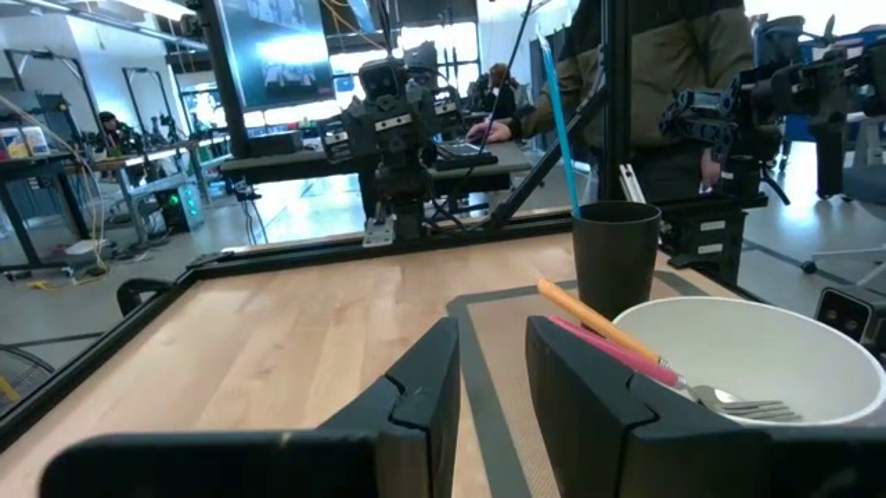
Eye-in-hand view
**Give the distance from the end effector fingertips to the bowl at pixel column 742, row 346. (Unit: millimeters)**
approximately 323 millimetres

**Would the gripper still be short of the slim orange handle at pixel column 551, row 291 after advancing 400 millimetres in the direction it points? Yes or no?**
no

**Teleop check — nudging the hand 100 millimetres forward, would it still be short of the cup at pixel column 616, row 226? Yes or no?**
yes

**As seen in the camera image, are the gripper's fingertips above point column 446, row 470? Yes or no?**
yes

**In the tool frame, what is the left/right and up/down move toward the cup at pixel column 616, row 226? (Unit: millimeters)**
right: 130 millimetres; down: 50 millimetres

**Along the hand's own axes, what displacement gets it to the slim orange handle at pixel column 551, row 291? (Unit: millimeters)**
right: 61 millimetres; down: 74 millimetres; forward: 184 millimetres

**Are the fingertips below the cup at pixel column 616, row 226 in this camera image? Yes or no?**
yes

